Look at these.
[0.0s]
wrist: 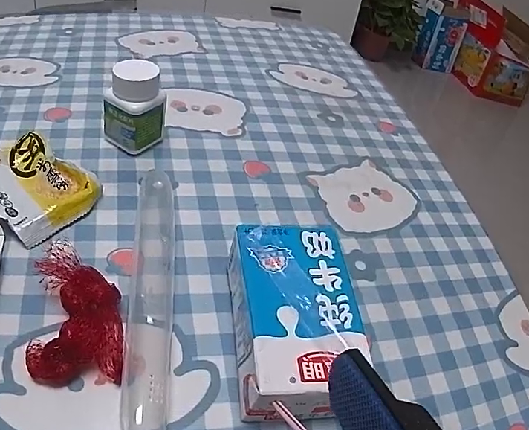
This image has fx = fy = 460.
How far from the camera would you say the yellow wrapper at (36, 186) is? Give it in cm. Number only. 30.1
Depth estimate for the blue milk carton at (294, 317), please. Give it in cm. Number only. 23.9
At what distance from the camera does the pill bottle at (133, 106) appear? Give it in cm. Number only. 33.3
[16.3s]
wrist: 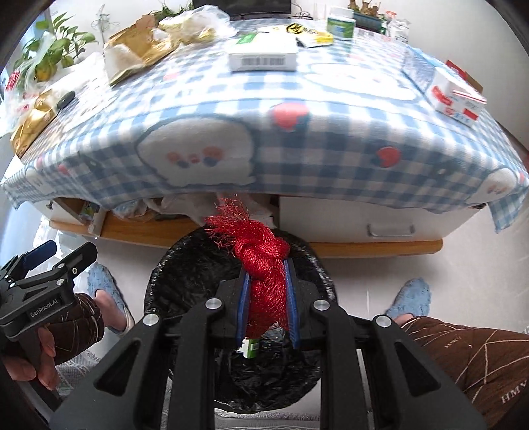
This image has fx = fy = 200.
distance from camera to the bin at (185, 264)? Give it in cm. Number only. 30.4
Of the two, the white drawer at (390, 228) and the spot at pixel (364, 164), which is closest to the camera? spot at pixel (364, 164)
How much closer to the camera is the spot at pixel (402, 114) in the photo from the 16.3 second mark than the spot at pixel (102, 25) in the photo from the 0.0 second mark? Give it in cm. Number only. 42.0
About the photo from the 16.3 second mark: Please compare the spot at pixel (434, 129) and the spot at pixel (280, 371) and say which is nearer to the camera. spot at pixel (434, 129)
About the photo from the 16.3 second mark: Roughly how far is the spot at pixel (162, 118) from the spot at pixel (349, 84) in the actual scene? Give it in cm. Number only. 15.4
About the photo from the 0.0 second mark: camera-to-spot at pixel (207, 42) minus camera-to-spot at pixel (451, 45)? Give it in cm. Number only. -135.5
